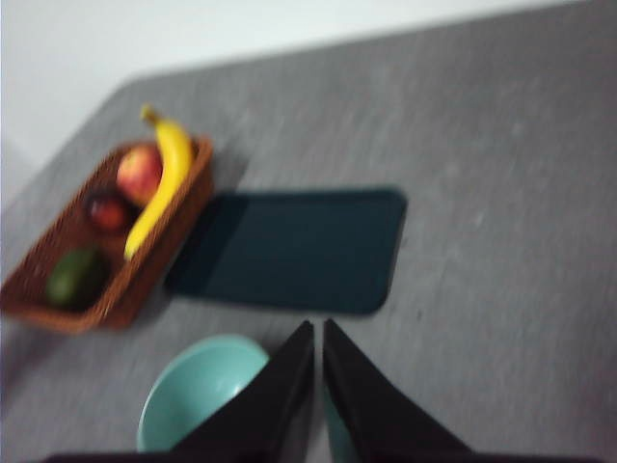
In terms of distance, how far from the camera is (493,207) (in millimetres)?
425

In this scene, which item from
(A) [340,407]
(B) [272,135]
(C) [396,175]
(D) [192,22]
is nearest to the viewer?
(A) [340,407]

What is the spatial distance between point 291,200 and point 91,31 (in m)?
0.670

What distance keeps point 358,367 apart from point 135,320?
18.31 inches

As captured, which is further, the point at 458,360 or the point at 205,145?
the point at 205,145

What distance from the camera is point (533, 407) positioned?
1.019 feet

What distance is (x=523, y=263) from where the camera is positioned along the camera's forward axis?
1.244 feet

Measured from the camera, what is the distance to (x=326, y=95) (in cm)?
64.7

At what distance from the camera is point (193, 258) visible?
0.527 meters

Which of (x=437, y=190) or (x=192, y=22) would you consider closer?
(x=437, y=190)

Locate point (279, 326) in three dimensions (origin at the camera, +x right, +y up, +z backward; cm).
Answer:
(-3.6, -9.5, -42.7)

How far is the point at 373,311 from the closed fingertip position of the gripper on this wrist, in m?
0.282

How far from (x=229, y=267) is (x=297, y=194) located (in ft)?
0.395

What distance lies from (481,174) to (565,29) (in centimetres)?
26.1

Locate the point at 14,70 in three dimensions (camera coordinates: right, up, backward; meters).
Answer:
(-0.730, 0.387, -1.053)

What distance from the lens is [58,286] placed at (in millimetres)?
494

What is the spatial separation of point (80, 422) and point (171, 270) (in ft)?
0.588

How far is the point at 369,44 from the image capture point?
27.42 inches

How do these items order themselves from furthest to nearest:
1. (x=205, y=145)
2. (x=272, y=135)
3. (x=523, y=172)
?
(x=272, y=135), (x=205, y=145), (x=523, y=172)

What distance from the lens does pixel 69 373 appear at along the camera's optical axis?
18.99 inches

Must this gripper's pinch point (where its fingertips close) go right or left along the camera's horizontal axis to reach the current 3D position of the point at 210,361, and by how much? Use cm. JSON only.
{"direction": "left", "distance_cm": 9.4}

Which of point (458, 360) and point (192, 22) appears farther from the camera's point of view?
point (192, 22)

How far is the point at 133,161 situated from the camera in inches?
22.23

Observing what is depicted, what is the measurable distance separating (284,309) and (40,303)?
0.333 metres

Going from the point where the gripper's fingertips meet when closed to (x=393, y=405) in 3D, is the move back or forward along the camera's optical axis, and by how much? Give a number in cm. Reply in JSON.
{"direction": "back", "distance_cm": 4.5}

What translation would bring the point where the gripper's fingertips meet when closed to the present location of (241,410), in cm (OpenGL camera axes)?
(-1.4, -0.2, 4.6)

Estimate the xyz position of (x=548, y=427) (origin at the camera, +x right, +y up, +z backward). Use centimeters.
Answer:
(15.9, -13.6, -30.0)
